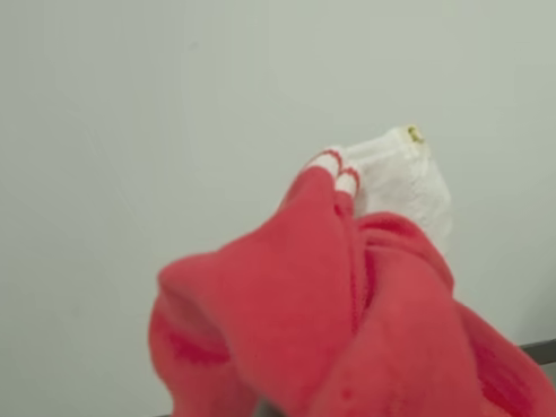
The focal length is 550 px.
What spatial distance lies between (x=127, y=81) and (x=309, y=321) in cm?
59.0

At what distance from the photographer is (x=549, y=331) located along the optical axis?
2.735ft

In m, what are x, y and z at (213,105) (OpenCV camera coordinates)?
(-0.069, -0.113, 0.637)

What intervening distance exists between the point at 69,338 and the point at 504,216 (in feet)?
1.955

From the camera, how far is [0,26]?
23.17 inches

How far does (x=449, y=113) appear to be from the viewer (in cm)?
66.4

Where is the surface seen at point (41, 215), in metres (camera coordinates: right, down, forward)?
(-0.263, 0.009, 0.667)

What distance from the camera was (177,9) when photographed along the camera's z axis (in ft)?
1.952

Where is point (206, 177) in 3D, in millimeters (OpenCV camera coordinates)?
(-81, -35, 669)

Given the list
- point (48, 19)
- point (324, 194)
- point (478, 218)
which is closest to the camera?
point (324, 194)

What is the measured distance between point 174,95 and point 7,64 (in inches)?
6.39

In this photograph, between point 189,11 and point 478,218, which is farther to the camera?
point 478,218

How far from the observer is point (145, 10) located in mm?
593

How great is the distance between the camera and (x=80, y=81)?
0.616m

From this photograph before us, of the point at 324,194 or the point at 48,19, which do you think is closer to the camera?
the point at 324,194

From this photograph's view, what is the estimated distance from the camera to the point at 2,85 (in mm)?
610

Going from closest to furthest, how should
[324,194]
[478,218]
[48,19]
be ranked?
[324,194] → [48,19] → [478,218]

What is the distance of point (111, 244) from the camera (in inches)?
27.15

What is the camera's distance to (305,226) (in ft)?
0.270

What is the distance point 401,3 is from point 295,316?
0.605 meters

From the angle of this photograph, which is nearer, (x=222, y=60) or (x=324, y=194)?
(x=324, y=194)

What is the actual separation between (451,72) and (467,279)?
0.998 feet

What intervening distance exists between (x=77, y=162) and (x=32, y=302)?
0.190m
